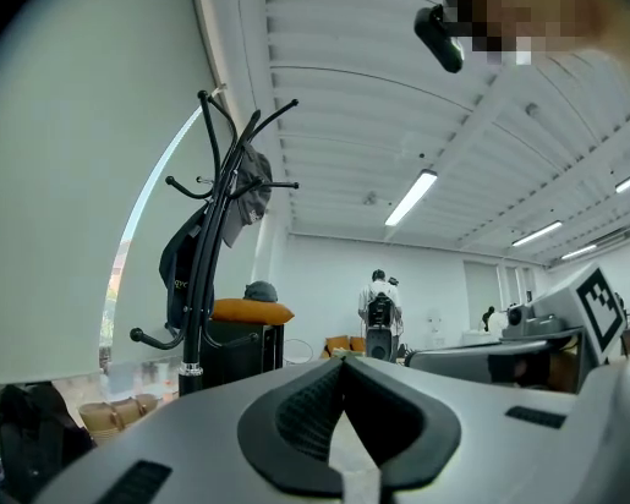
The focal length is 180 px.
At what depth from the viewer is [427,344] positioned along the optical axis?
2.836 metres

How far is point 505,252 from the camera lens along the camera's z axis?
3.357 meters

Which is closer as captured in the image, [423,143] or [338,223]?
[423,143]

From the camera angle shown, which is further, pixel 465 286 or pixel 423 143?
pixel 465 286

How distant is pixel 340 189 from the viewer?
2599 mm

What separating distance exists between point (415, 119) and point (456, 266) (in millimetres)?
3487

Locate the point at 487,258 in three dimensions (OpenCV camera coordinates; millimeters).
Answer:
(4462, 70, 3587)

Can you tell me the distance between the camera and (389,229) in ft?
11.077

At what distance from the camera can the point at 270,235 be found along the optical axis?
2612 mm

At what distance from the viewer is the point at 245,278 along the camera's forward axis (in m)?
2.163

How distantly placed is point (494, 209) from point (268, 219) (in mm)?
3762

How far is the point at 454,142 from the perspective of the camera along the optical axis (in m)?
1.462

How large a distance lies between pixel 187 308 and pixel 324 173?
2.336 metres

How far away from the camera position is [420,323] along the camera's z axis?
9.840 feet

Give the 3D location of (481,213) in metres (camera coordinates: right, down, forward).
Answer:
(2.881, -0.765, 2.468)

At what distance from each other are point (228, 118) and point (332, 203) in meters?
2.548

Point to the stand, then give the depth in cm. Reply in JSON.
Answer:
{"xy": [203, 290], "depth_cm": 37.1}

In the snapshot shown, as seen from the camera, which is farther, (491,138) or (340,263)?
(340,263)
